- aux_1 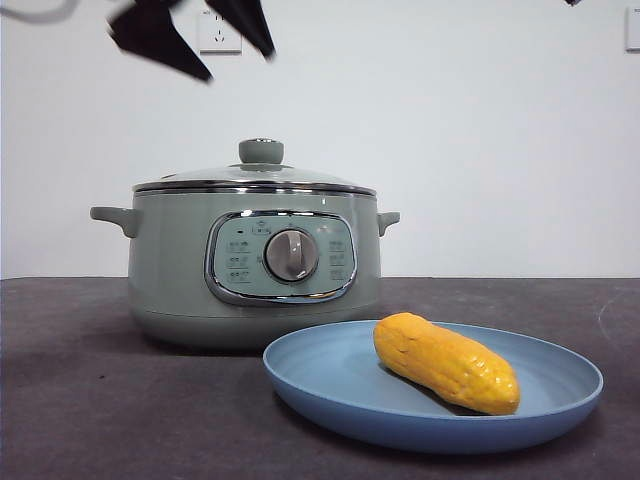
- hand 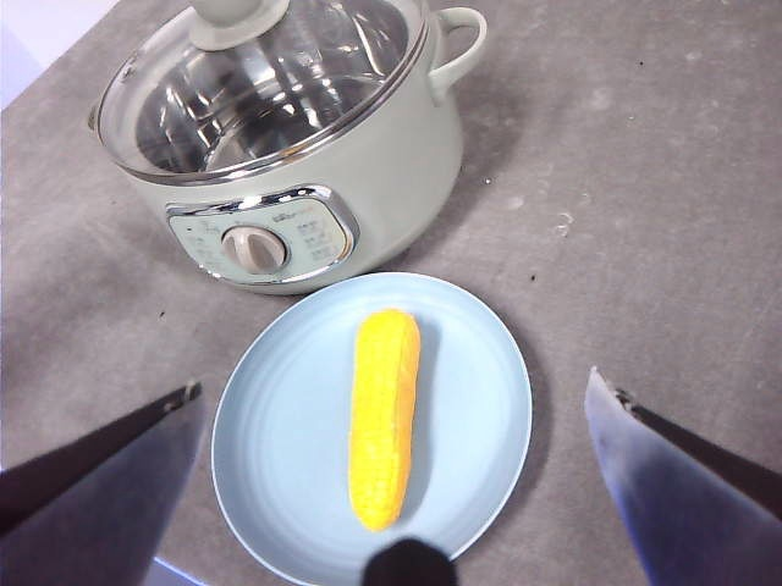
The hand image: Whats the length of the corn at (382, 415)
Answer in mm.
About 131 mm.

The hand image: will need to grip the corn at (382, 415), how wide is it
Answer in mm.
About 36 mm.

